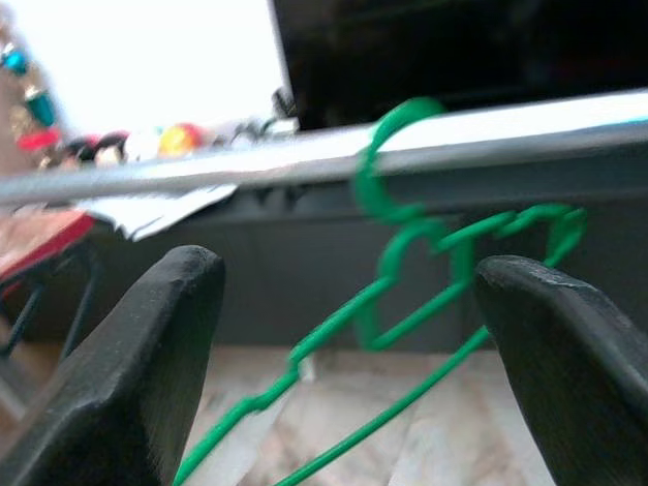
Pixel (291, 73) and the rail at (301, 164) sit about 779 mm from each other.
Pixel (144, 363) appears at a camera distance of 61 mm.
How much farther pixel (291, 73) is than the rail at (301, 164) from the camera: 704 mm.
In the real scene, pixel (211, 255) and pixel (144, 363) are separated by 37 mm, point to point.
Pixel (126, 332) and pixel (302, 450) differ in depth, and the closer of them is pixel (126, 332).
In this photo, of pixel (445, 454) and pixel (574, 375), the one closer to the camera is pixel (574, 375).
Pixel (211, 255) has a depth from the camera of 95 mm.
